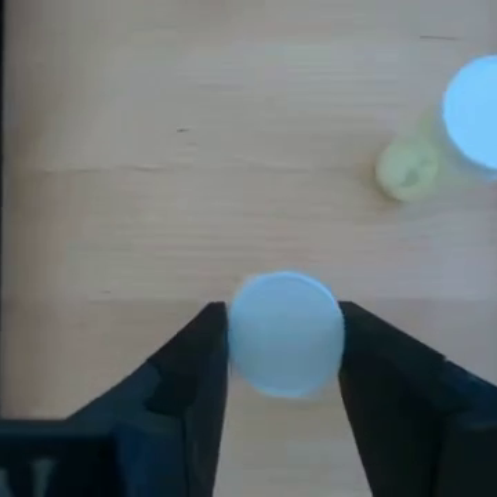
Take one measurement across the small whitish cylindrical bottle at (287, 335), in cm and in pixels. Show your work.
Physical size ≈ 2.7 cm
Opposite edges: (287, 271), (287, 396)
Size in the image = 396 - 271 = 125 px
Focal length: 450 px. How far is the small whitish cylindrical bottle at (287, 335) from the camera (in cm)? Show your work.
Depth = focal length * physical size / size in the image = 450 * 2.7 / 125 = 9.7 cm
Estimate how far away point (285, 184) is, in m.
0.16
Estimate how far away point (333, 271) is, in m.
0.15
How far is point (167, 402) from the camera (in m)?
0.06
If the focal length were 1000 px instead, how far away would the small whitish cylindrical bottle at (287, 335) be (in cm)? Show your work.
Depth = focal length * physical size / size in the image = 1000 * 2.7 / 125 = 21.6 cm
